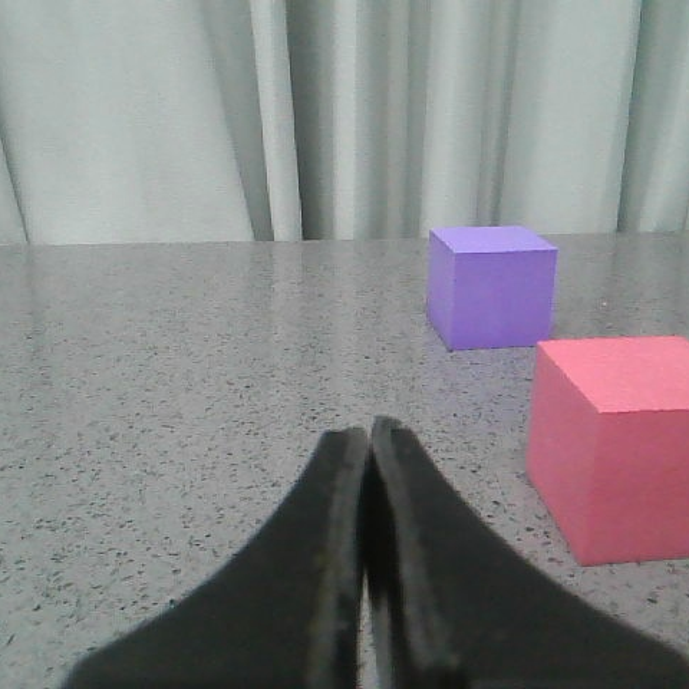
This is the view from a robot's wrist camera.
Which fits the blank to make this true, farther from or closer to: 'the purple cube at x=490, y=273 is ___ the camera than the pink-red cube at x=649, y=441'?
farther from
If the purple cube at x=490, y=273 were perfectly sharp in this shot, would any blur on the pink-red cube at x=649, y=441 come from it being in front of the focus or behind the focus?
in front of the focus
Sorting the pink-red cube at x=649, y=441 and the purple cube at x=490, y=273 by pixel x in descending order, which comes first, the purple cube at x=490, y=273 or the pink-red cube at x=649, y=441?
the pink-red cube
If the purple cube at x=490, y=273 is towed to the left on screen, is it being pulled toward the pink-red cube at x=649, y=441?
no
